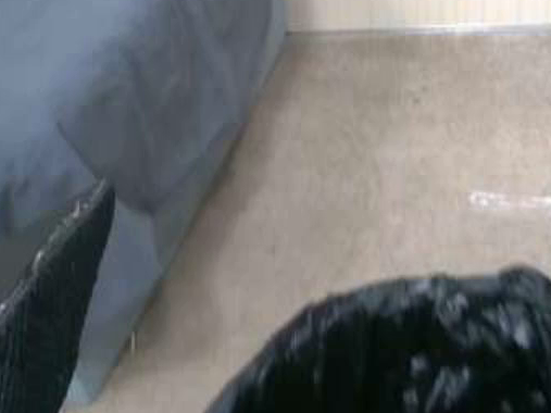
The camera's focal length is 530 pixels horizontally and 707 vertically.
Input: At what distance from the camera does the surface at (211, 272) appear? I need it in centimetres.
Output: Approximately 75.8 cm.
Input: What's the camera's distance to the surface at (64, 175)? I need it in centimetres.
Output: About 48.8 cm from the camera.
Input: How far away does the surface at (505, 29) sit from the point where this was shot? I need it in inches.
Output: The depth is 40.1 in.
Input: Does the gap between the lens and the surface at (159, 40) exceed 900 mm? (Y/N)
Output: N
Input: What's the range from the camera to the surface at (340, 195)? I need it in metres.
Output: The surface at (340, 195) sits about 0.808 m away.
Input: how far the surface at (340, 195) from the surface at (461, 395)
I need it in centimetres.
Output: Roughly 51.5 cm in a straight line.
